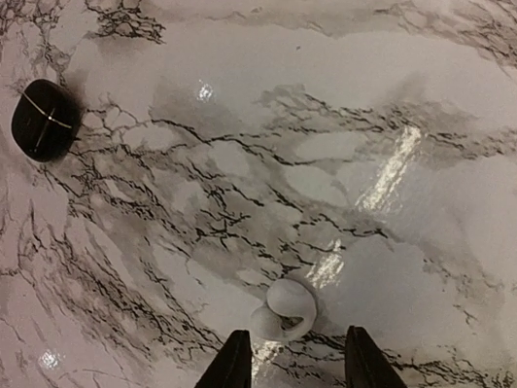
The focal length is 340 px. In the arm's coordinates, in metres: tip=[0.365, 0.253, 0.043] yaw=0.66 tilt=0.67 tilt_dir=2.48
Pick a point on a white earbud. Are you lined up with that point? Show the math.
White earbud: pixel (290, 300)
Going straight down, the gripper lands at: (314, 319)
Error right in the picture ≈ -0.009 m
Error up in the picture ≈ 0.007 m
Picture right, in the arm's axes = (cos(yaw), sin(yaw)) = (cos(0.66), sin(0.66)) = (0.790, 0.613)
Picture up, in the arm's axes = (-sin(yaw), cos(yaw)) = (-0.613, 0.790)
Move = error right · picture right + error up · picture up = -0.009 · (0.790, 0.613) + 0.007 · (-0.613, 0.790) = (-0.011, 0.000) m
Goal = tip + move = (0.365, 0.253) + (-0.011, 0.000) = (0.354, 0.253) m
Length of the move = √((-0.011)² + 0.000²) = 0.011 m
Lined up (within 0.02 m)? 0.011 < 0.02, so yes
